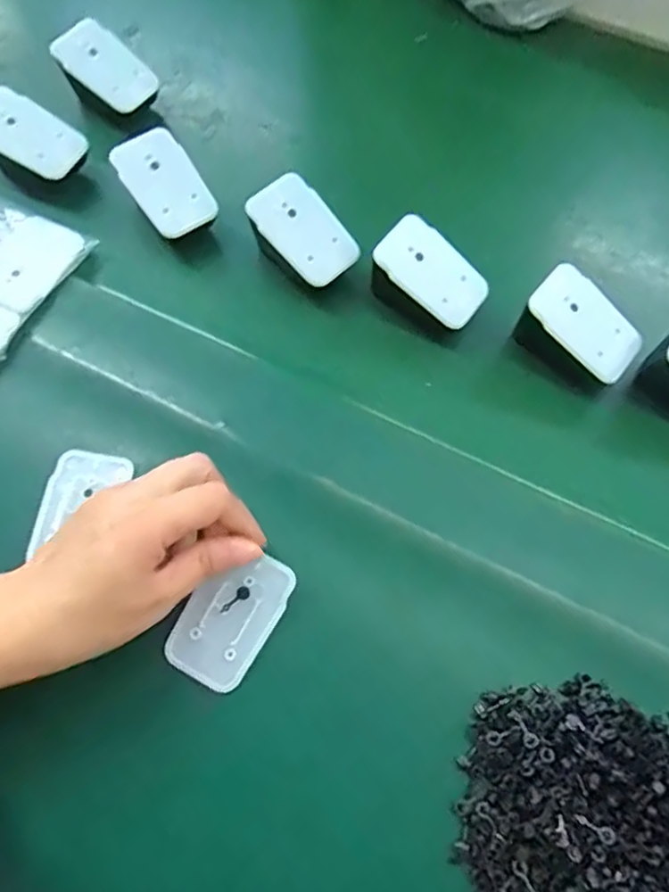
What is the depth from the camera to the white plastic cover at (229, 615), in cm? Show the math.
Edge pixels: (268, 555), (191, 678)
Physical span across the line of sight ≈ 7.5 cm
Apparent span = sqrt((268 - 191)^2 + (678 - 555)^2) = 145 px
Focal length ≈ 620 px
Distance = focal length * physical span / apparent span = 620 * 7.5 / 145 = 32.1 cm
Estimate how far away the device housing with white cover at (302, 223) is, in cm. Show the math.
Edge pixels: (266, 186), (339, 276)
Physical span across the line of sight ≈ 7.3 cm
Apparent span = sqrt((339 - 266)^2 + (276 - 186)^2) = 116 px
Distance = focal length * physical span / apparent span = 620 * 7.3 / 116 = 39.0 cm
